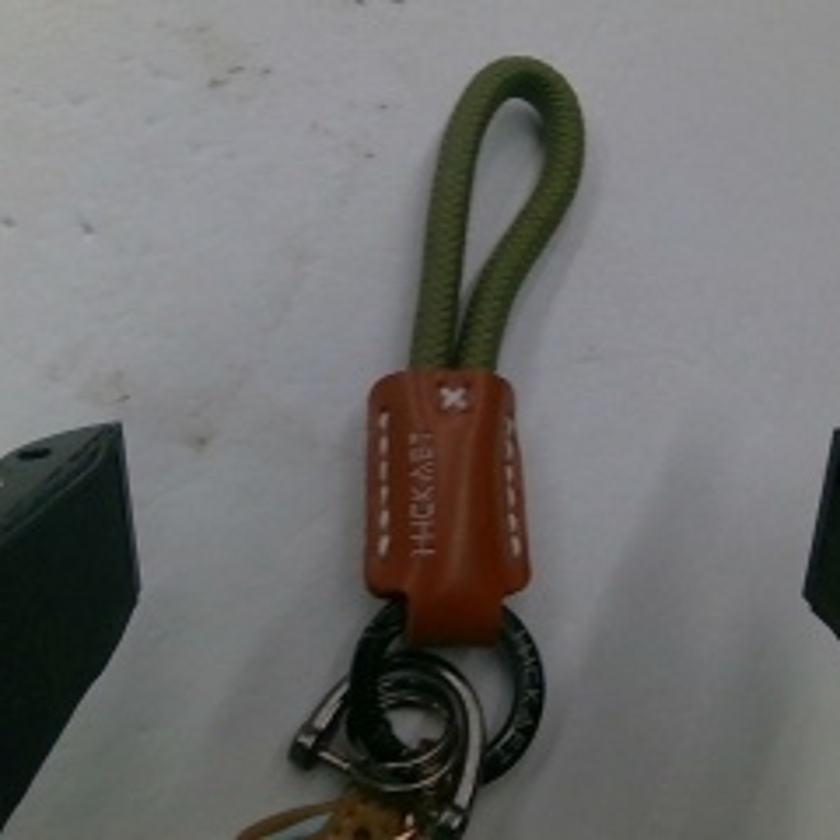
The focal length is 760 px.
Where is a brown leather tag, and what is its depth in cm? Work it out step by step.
Position in the image: (442, 498)
Endpoints: (446, 372), (446, 642)
Size in pixels = 642 - 372 = 270 px
Actual size ≈ 3.9 cm
Distance = focal length · actual size / size in pixels = 760 · 3.9 / 270 = 11.0 cm
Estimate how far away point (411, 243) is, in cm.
13.7
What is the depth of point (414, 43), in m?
0.152
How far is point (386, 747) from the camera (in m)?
0.105
